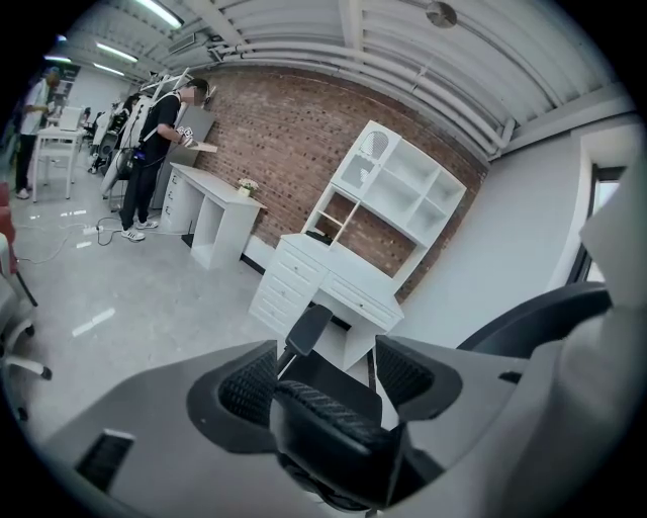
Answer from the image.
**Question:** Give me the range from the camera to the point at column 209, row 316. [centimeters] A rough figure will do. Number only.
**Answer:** 93

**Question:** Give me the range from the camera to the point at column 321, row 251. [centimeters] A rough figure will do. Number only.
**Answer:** 116

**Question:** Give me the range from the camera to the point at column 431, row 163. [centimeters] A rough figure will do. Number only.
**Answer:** 98

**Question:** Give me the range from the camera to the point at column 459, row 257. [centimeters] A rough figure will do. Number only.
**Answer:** 108

